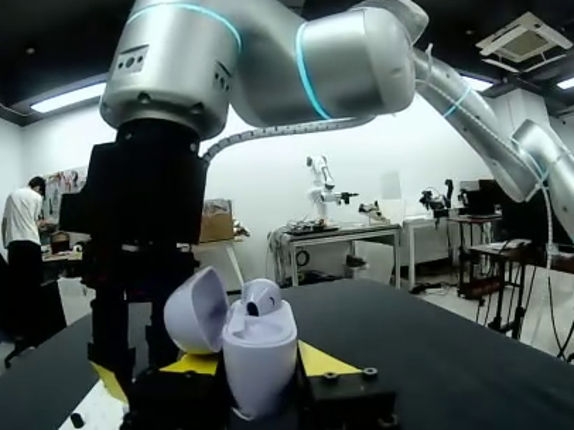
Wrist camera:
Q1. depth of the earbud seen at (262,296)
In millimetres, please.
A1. 106 mm.

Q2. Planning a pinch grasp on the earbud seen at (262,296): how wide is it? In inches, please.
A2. About 0.6 in, judging by the image.

